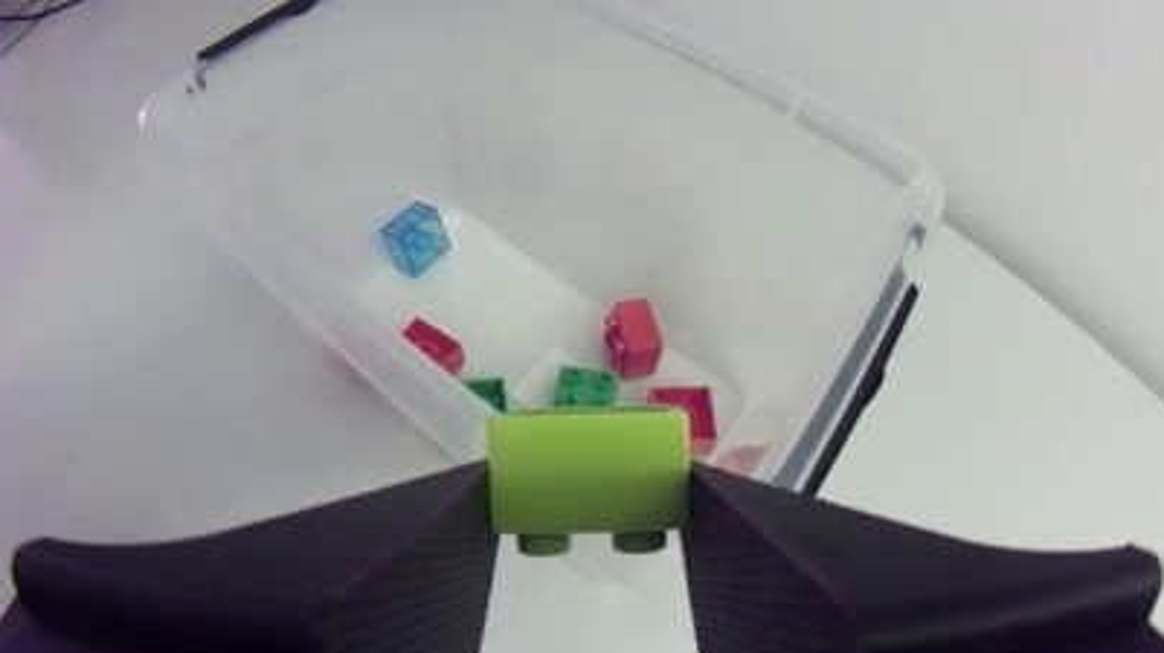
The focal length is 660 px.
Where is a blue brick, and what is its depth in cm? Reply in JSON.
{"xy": [410, 242], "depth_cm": 37.8}
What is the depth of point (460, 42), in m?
0.335
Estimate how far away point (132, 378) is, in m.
0.338
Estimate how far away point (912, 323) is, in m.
0.406
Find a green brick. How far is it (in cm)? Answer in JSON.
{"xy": [584, 468], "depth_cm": 10.0}
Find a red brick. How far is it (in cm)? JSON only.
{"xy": [631, 335], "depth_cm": 34.5}
